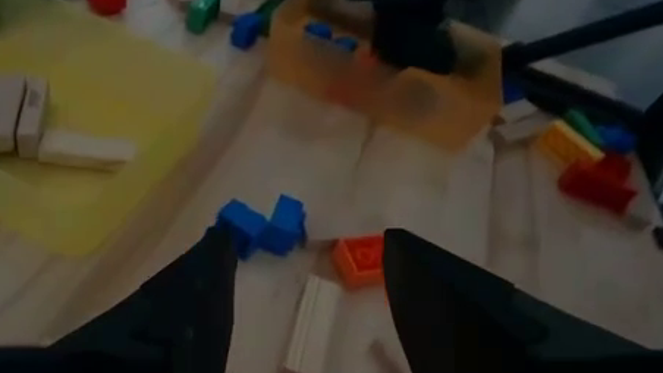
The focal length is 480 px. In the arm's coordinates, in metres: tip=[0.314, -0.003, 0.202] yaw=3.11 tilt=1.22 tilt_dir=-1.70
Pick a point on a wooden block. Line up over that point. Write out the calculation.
Wooden block: at (311, 328)
Where the gripper would land: below the image
Error right in the image ≈ 0.067 m
Error up in the image ≈ 0.097 m
Image right, in the arm's axes = (cos(yaw), sin(yaw)) = (cos(3.11), sin(3.11)) = (-1.000, 0.032)
Image up, in the arm's axes = (-sin(yaw), cos(yaw)) = (-0.032, -1.000)
Move = error right × image right + error up × image up = 0.067 × (-1.000, 0.032) + 0.097 × (-0.032, -1.000) = (-0.070, -0.095) m
Goal = tip + move = (0.314, -0.003) + (-0.070, -0.095) = (0.244, -0.098) m
Distance to move = √((-0.070)² + (-0.095)²) = 0.118 m
Lined up to begin with (within 0.02 m)? 0.118 ≥ 0.02, so no
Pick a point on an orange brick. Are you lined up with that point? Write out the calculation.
Orange brick: at (358, 259)
Where the gripper would land: below the image
Error right in the image ≈ 0.104 m
Error up in the image ≈ 0.153 m
Image right, in the arm's axes = (cos(yaw), sin(yaw)) = (cos(3.11), sin(3.11)) = (-1.000, 0.032)
Image up, in the arm's axes = (-sin(yaw), cos(yaw)) = (-0.032, -1.000)
Move = error right × image right + error up × image up = 0.104 × (-1.000, 0.032) + 0.153 × (-0.032, -1.000) = (-0.109, -0.150) m
Goal = tip + move = (0.314, -0.003) + (-0.109, -0.150) = (0.205, -0.153) m
Distance to move = √((-0.109)² + (-0.150)²) = 0.185 m
Lined up (within 0.02 m)? 0.185 ≥ 0.02, so no
